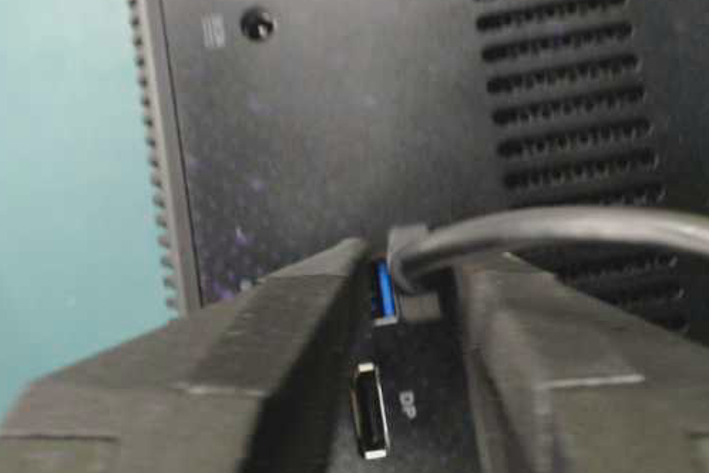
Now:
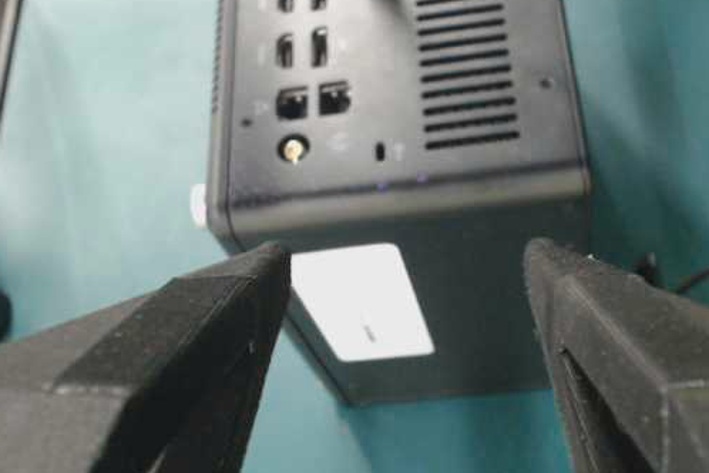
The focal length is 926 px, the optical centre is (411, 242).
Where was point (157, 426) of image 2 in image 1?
on the gripper
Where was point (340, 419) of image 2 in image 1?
out of view
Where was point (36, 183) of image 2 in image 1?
out of view
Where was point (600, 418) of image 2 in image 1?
on the gripper
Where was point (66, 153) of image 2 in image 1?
out of view
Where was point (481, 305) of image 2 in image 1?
out of view
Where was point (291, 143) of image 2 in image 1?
out of view
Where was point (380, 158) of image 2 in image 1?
out of view
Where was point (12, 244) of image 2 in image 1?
out of view
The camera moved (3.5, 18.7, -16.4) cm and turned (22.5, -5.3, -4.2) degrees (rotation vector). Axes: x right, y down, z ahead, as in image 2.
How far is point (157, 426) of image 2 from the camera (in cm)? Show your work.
Match in image 1: it moves with the camera, so can't triangulate
Estimated depth ≈ 9.2 cm
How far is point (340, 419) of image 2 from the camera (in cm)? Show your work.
Match in image 1: out of view, so can't triangulate
Estimated depth ≈ 45.6 cm
